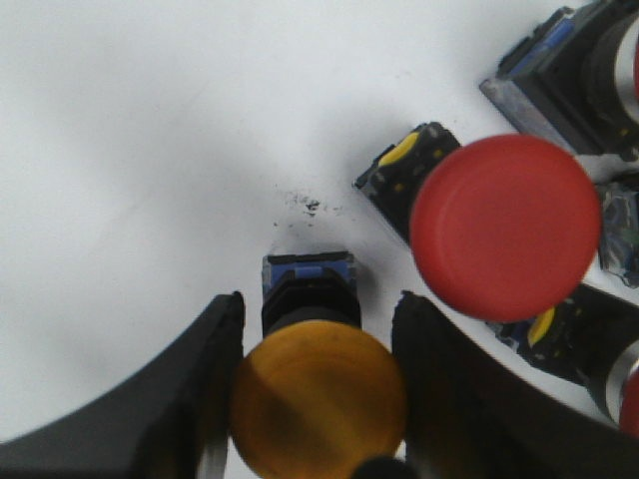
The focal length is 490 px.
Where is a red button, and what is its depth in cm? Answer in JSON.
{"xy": [506, 217], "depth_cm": 9.6}
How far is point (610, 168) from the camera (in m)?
0.175
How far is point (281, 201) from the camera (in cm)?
16.8
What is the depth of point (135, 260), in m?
0.168
